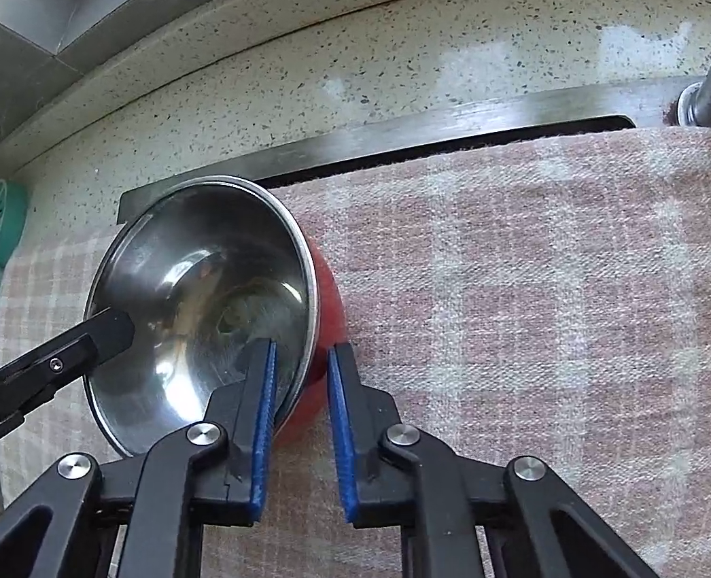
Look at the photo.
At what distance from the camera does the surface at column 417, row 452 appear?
roughly 8.0 cm
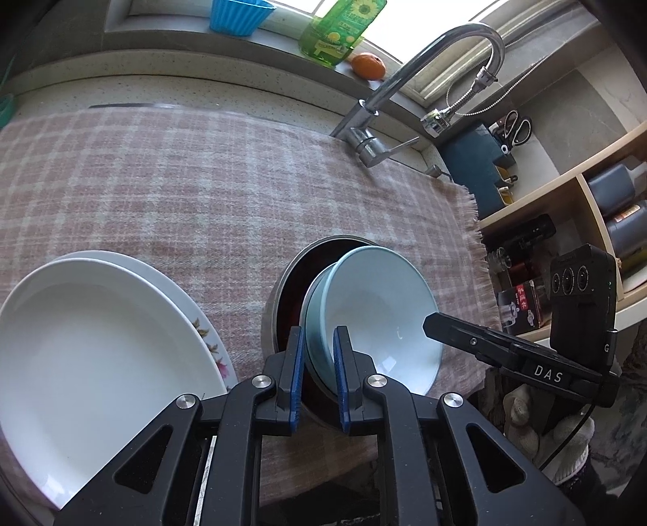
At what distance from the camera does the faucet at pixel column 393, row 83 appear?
roughly 25.7 cm
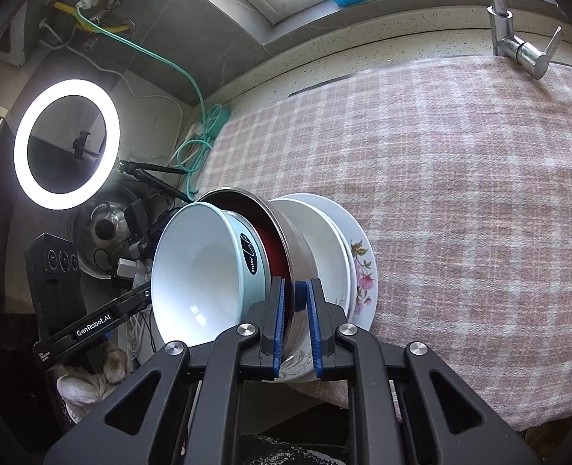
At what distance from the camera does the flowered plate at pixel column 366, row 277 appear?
roughly 18.6 cm
